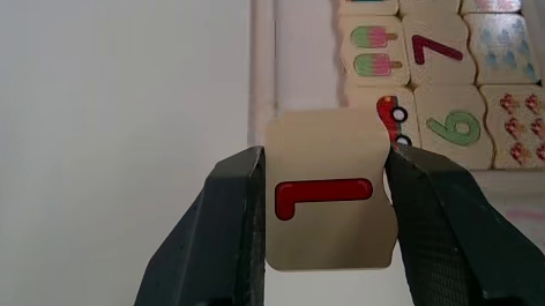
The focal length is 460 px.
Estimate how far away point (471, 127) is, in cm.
18.5
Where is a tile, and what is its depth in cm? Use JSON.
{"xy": [521, 124], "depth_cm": 18.6}
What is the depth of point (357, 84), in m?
0.19
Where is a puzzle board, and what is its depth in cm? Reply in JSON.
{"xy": [431, 25], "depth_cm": 20.4}
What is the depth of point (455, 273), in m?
0.07
